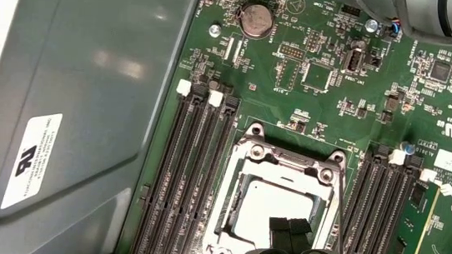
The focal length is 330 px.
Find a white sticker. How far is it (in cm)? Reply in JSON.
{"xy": [27, 171], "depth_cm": 10.6}
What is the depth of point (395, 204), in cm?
20.9
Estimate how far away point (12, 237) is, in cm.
11.0
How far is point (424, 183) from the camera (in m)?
0.195
